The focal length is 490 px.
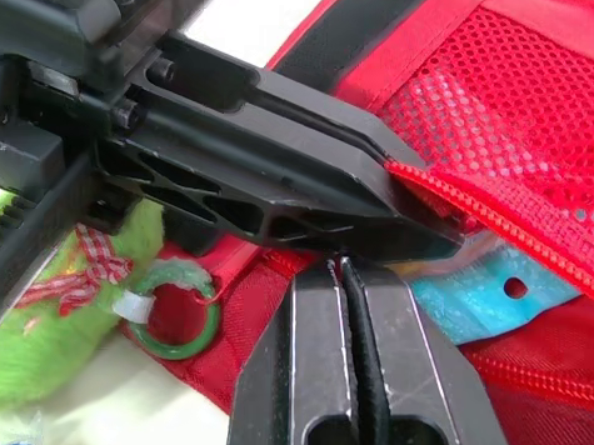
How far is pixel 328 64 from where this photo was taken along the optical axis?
161 millimetres

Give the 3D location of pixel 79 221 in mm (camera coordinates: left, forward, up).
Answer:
(51, 113, 0)

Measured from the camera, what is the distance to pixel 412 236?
99mm

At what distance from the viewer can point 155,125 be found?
0.309 ft

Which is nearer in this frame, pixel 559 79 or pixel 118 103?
pixel 118 103

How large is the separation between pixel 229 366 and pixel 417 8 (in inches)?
5.38

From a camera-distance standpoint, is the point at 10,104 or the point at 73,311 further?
the point at 73,311

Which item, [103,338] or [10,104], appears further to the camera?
[103,338]

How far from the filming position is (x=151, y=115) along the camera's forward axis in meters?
0.094

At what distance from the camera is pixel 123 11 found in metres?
0.085

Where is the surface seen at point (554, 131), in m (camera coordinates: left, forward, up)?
(-0.071, 0.137, 0.025)

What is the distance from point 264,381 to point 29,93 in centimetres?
6.9

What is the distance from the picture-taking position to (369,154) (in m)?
0.101

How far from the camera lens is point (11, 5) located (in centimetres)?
7.7

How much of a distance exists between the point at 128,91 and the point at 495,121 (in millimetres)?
101

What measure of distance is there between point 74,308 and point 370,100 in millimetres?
103

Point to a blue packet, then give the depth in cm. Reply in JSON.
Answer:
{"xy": [485, 283], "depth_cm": 11.3}

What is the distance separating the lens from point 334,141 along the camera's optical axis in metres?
0.096
